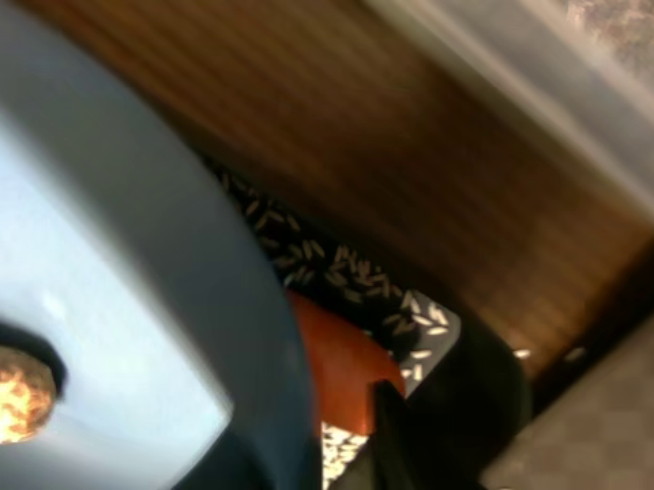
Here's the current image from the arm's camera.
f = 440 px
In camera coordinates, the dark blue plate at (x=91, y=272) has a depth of 5.0 inches.
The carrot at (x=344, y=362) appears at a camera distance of 5.1 inches.
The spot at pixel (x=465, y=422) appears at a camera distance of 5.9 inches.
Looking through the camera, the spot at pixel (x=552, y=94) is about 4.6 inches away.
